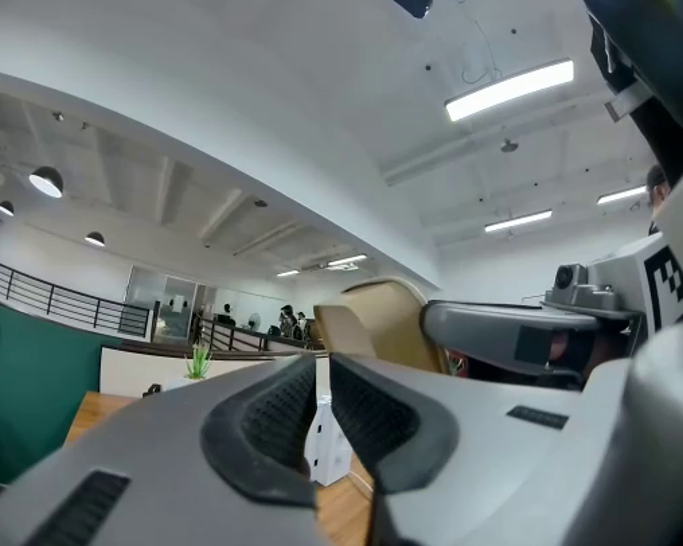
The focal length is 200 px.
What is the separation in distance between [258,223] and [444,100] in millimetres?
3860

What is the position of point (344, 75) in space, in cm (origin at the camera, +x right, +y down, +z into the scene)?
(8.8, -197.9, 154.1)

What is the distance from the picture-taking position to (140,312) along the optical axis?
3261 millimetres

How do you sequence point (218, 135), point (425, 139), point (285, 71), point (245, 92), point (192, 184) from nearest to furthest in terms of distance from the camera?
point (218, 135)
point (245, 92)
point (285, 71)
point (425, 139)
point (192, 184)

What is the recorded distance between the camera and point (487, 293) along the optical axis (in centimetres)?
397.1

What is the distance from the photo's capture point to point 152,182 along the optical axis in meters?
2.633

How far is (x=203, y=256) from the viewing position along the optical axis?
4.505 meters

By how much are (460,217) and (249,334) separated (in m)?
4.408

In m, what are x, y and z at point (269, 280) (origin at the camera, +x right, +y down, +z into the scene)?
(-1.949, 0.218, 5.323)

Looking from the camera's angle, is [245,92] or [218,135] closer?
[218,135]

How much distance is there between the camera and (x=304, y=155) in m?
1.553

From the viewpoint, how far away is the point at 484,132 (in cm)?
193.4

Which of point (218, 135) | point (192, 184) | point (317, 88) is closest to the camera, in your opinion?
point (218, 135)

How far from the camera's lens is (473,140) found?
6.730 ft

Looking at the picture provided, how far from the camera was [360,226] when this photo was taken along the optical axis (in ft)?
6.871

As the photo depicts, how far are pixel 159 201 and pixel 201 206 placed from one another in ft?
3.181

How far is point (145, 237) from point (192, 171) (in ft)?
7.952

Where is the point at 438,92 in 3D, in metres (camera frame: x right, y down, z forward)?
(1.106, -1.901, 1.633)

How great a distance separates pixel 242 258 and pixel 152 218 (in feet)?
8.440

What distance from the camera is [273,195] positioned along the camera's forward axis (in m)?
1.338

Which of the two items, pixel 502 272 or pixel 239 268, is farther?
pixel 239 268

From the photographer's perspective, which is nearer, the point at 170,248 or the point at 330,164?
the point at 330,164

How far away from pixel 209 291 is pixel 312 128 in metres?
4.584
